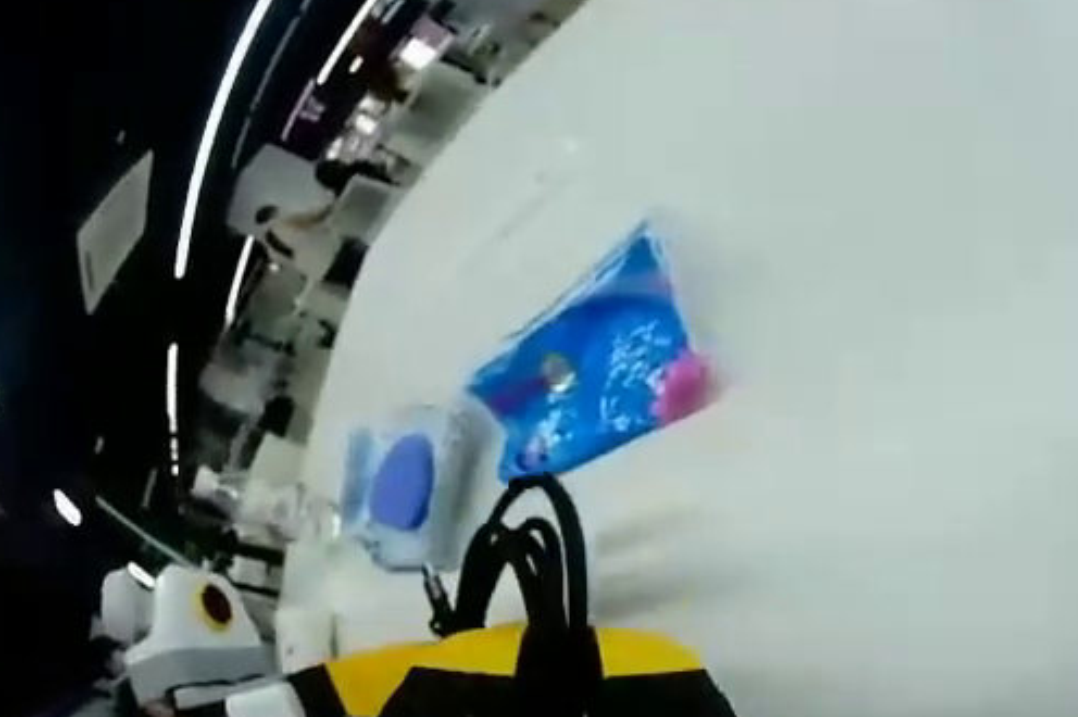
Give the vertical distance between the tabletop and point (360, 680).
8.2 centimetres

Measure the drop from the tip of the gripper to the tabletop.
4.2 centimetres

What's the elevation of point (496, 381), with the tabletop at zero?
3.0 centimetres

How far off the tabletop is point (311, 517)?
3.6 centimetres

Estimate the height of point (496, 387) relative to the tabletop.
2.9 centimetres

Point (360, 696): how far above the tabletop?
8.1 centimetres

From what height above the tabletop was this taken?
14.3 centimetres

